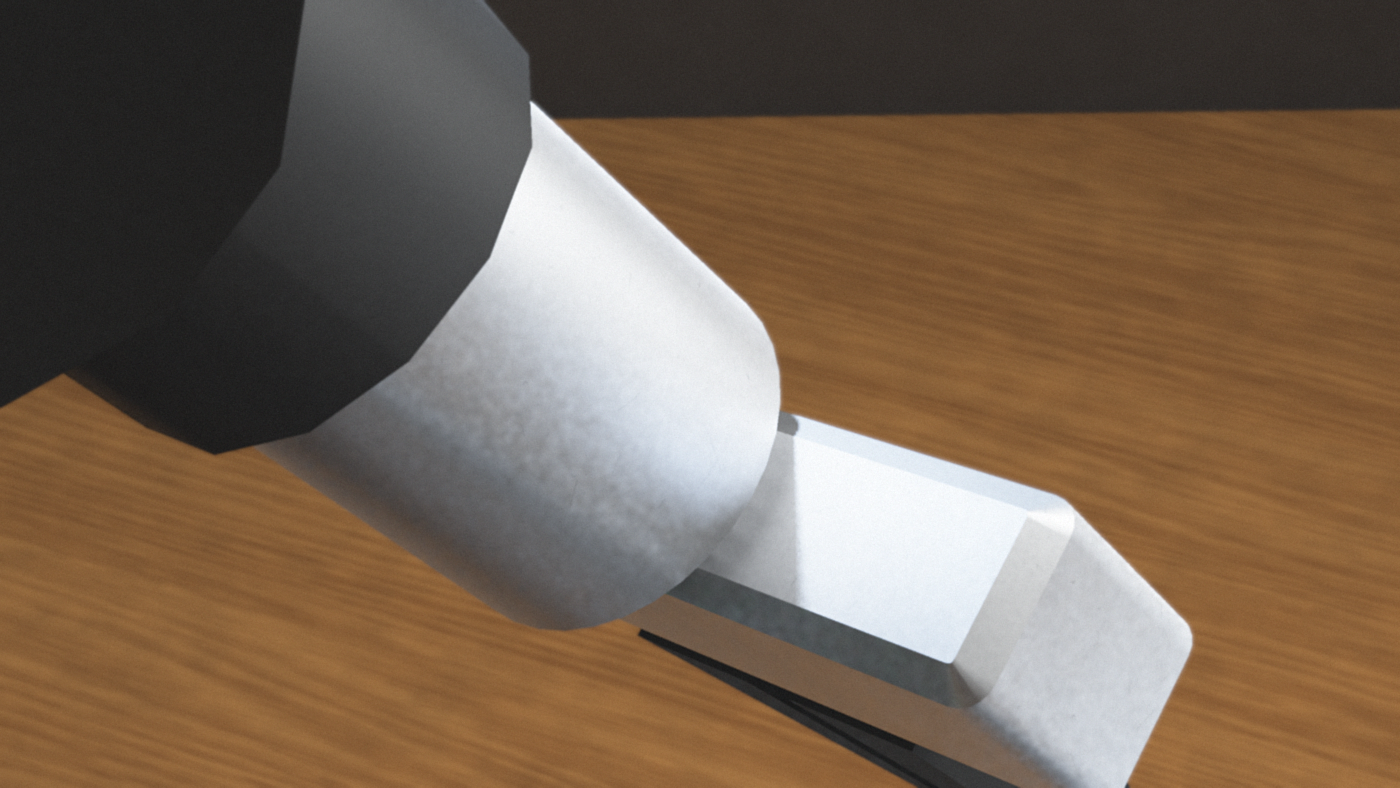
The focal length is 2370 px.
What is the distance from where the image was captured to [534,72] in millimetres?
2859

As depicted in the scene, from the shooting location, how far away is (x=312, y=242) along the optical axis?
22.9 centimetres

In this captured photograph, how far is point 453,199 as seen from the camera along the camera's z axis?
9.38 inches

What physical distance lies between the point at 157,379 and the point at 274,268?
2.0cm

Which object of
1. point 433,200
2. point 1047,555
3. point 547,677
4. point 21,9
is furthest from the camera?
point 547,677

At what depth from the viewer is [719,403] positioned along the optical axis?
280mm

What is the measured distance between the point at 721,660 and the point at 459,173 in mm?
110

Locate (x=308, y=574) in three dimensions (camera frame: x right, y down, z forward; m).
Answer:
(-0.375, 0.173, 2.264)

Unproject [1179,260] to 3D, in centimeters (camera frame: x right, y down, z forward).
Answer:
(54.7, -15.2, 269.9)

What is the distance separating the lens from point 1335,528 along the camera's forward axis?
234.7 centimetres

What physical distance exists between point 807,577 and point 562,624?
33mm

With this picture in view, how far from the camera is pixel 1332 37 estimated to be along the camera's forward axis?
2.891 metres

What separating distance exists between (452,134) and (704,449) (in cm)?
5.8

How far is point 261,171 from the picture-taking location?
20.1 cm

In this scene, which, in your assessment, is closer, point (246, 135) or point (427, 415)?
point (246, 135)

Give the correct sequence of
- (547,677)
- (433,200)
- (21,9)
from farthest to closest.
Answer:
(547,677), (433,200), (21,9)

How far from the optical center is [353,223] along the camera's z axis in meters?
0.231

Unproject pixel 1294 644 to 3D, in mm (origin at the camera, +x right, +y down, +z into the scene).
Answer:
(558, 235, 2219)

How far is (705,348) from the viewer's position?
27.9cm

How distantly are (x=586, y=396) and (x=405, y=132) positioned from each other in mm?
43

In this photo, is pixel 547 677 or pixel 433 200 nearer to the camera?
pixel 433 200

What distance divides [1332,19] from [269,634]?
1511 millimetres

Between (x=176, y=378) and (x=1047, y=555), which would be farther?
(x=1047, y=555)
